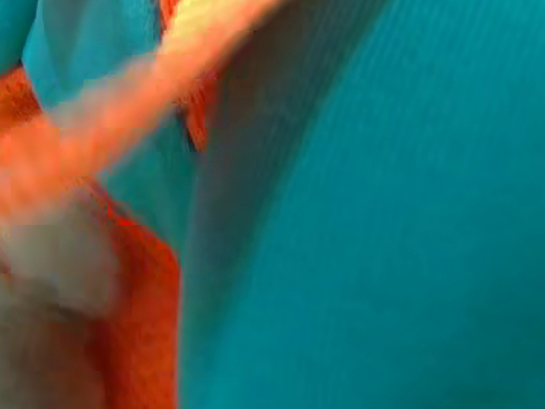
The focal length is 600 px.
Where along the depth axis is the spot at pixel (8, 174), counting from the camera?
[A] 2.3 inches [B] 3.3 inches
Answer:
[B]
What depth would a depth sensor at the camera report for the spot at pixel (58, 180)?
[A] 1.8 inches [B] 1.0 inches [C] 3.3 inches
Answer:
[C]
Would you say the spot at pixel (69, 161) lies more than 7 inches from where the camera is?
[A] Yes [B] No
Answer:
[B]
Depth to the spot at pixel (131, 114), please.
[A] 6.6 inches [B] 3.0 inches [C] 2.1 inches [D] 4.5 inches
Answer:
[B]
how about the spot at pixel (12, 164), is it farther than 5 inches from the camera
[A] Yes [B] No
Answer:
[B]
